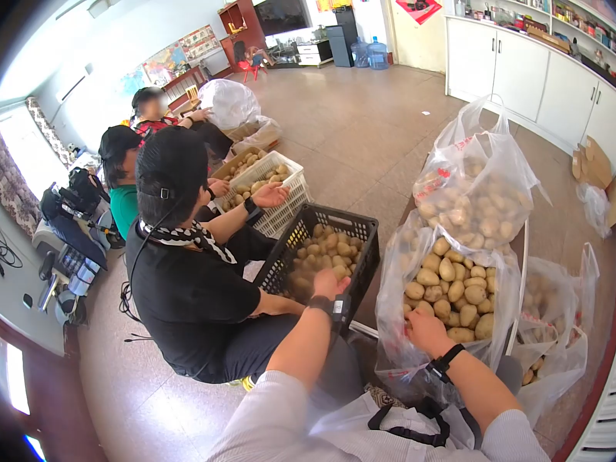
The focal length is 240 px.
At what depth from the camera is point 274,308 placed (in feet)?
2.215

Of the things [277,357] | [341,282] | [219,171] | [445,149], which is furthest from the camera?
[219,171]

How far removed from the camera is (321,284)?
0.600 meters

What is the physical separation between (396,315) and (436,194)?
50.3 cm

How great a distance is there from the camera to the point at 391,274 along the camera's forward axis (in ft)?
2.215

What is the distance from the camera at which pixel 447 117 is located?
1.929 meters

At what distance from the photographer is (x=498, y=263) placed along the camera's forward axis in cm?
51.4

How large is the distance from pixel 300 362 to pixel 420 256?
468mm

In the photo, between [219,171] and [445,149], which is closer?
[445,149]

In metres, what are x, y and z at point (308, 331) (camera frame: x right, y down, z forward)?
(-0.001, 0.203, 0.449)

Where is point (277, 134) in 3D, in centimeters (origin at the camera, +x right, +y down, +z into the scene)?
(-28.2, -83.8, 194.7)

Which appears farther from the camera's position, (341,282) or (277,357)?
(341,282)

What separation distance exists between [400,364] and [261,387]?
35.9 centimetres

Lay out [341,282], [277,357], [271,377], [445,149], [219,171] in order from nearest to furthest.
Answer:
[271,377] → [277,357] → [341,282] → [445,149] → [219,171]

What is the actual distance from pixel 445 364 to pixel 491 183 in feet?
2.207

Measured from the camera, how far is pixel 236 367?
0.632m

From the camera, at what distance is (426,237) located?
27.67 inches

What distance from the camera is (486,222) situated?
24.23 inches

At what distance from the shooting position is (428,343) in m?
0.426

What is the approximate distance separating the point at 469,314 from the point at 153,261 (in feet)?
2.725

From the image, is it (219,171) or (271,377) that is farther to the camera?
(219,171)

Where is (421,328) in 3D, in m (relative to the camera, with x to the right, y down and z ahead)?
(0.260, 0.228, 0.469)

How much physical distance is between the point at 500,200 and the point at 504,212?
0.154ft
